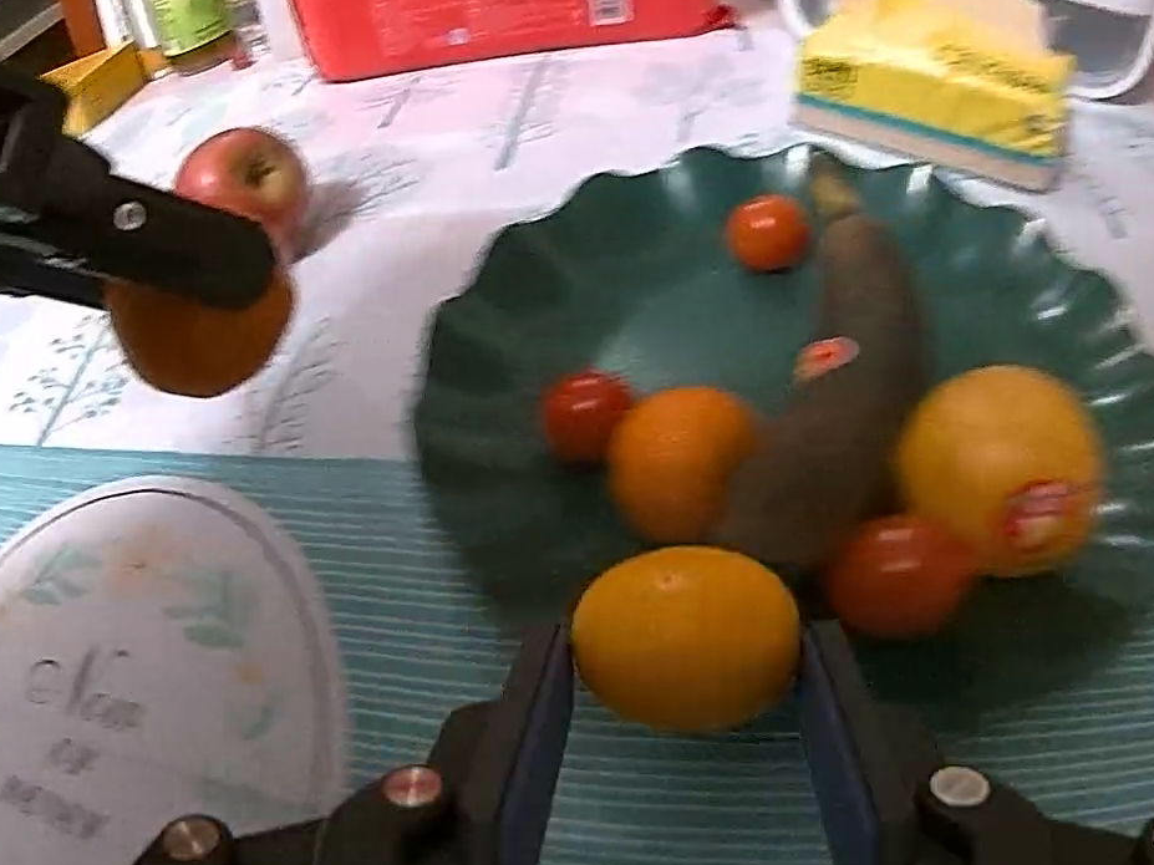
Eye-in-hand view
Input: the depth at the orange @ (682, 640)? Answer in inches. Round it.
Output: Estimated at 4 inches.
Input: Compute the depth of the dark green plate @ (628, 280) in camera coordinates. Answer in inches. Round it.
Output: Approximately 11 inches.
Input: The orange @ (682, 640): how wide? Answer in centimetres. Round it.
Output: That'd be about 4 centimetres.
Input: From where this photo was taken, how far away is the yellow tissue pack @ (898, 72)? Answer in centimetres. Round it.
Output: About 32 centimetres.
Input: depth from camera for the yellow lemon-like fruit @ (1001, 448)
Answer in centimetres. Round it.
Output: I'd estimate 17 centimetres.
